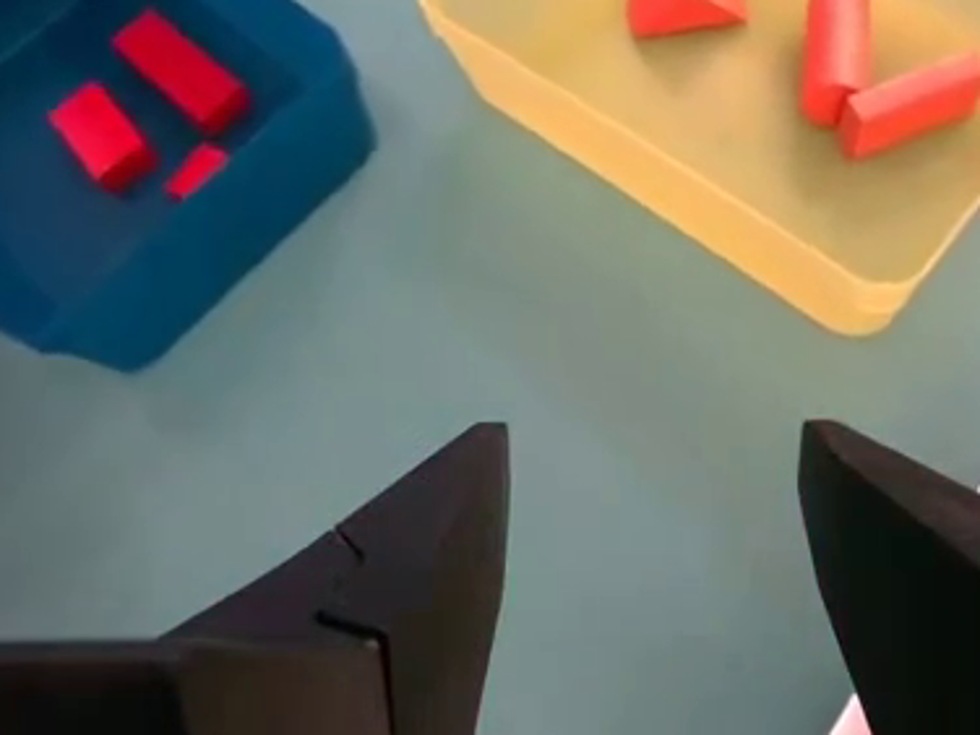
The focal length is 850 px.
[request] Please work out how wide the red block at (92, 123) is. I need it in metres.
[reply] 0.031 metres.
